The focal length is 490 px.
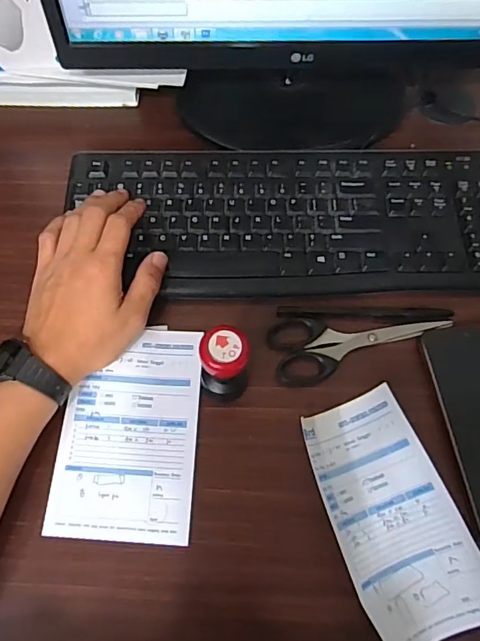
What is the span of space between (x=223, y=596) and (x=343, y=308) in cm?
23.9

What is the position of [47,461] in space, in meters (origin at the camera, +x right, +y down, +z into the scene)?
(-0.147, 0.107, 0.369)

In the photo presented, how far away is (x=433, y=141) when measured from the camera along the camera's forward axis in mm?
512

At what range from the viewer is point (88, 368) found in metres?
0.374

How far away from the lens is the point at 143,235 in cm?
43.5

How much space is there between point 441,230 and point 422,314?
82mm

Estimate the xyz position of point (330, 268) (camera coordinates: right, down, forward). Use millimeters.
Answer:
(77, -45, 429)

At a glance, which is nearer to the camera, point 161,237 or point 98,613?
point 98,613

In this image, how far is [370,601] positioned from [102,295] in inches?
11.00

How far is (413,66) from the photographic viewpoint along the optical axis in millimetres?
540

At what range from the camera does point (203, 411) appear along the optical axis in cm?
38.7

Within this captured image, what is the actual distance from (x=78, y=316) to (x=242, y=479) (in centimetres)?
17.2

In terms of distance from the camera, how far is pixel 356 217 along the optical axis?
449 mm

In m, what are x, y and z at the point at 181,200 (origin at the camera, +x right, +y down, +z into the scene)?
(-0.055, -0.112, 0.452)

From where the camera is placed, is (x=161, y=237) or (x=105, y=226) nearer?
(x=105, y=226)

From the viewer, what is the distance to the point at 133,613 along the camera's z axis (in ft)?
1.085

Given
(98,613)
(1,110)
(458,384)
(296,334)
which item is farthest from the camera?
(1,110)

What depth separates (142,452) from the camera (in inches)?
14.85

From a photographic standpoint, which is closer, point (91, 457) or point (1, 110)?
point (91, 457)

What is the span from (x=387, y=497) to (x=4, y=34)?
1.694 feet

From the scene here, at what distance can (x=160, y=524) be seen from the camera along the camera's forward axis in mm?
355

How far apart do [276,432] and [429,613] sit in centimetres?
15.4

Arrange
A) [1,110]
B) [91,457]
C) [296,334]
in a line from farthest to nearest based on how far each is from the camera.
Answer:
[1,110] → [296,334] → [91,457]
